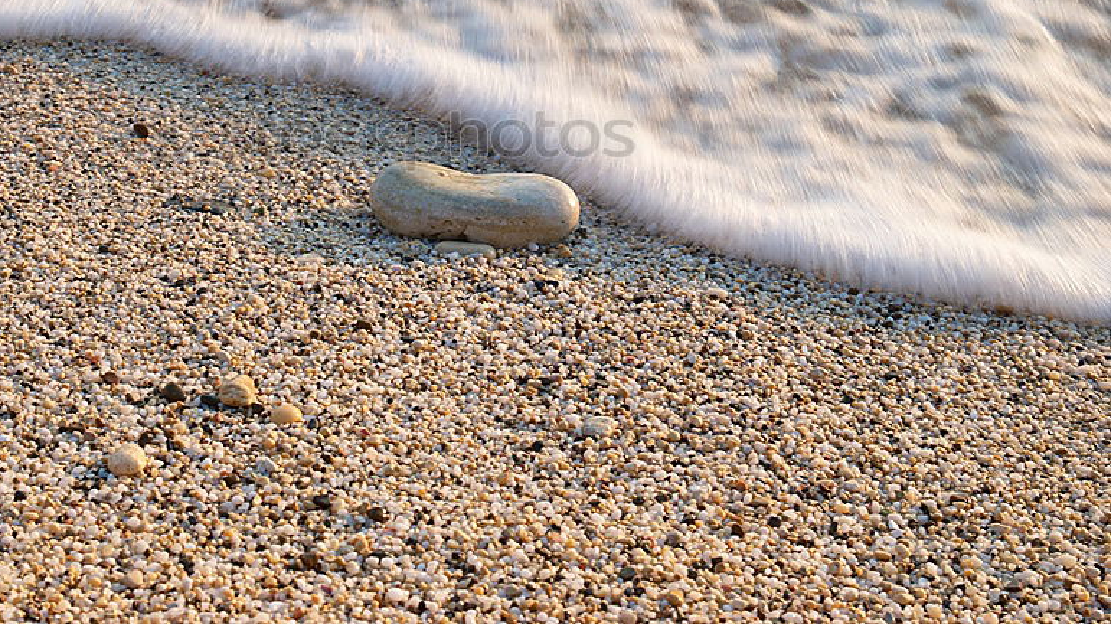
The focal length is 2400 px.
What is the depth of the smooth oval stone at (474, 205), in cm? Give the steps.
Endpoints: (368, 197), (579, 217)
True span ≈ 11.8 cm
Span in the image = √((579 - 368)² + (217 - 197)²) = 212 px
Distance = focal length × true span / span in the image = 2400 × 11.8 / 212 = 133.6 cm
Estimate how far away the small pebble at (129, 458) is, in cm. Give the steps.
Endpoints: (105, 460), (148, 460)
True span ≈ 2.1 cm
Span in the image = 148 - 105 = 43 px
Distance = focal length × true span / span in the image = 2400 × 2.1 / 43 = 117.2 cm
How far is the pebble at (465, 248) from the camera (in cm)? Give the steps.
Endpoints: (434, 246), (497, 251)
True span ≈ 3.5 cm
Span in the image = √((497 - 434)² + (251 - 246)²) = 63 px
Distance = focal length × true span / span in the image = 2400 × 3.5 / 63 = 133.3 cm
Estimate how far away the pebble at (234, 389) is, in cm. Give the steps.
Endpoints: (216, 392), (257, 391)
True span ≈ 2.1 cm
Span in the image = √((257 - 216)² + (392 - 391)²) = 41 px
Distance = focal length × true span / span in the image = 2400 × 2.1 / 41 = 122.9 cm
